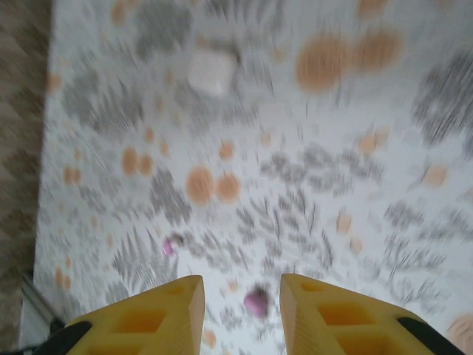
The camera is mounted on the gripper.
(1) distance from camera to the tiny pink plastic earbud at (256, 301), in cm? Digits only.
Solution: 26.4
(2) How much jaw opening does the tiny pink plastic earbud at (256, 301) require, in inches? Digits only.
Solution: 0.9
